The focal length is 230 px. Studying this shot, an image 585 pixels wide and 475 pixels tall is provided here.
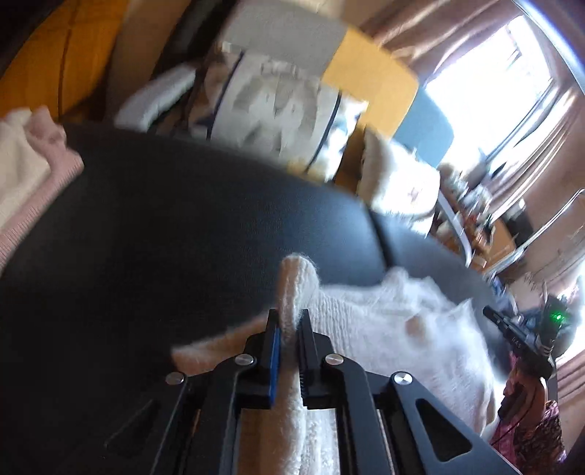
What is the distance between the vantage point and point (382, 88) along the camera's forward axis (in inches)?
23.81

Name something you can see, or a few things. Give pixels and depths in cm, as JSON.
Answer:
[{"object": "white knit sweater", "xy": [384, 329], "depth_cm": 20.0}, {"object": "black table", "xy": [183, 219], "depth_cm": 18.2}]

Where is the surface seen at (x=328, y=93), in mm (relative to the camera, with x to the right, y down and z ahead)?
(122, -491, 545)

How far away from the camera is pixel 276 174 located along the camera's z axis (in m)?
0.28

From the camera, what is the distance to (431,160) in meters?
0.87

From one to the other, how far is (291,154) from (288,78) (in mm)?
240

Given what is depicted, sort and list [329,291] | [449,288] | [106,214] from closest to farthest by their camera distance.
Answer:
[106,214]
[329,291]
[449,288]

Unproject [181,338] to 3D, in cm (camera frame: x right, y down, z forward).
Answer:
(-7.2, 5.6, 13.4)

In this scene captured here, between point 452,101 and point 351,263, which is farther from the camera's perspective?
point 452,101

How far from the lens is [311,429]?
11.6 centimetres

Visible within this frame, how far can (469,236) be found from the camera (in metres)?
1.06

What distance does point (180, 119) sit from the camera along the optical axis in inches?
21.13

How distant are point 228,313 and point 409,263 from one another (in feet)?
0.99

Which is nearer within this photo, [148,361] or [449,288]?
[148,361]

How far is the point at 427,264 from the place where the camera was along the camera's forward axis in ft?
1.23

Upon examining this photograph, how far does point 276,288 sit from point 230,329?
55mm

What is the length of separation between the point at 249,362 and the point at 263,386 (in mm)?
12

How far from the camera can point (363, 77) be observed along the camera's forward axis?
0.57 m
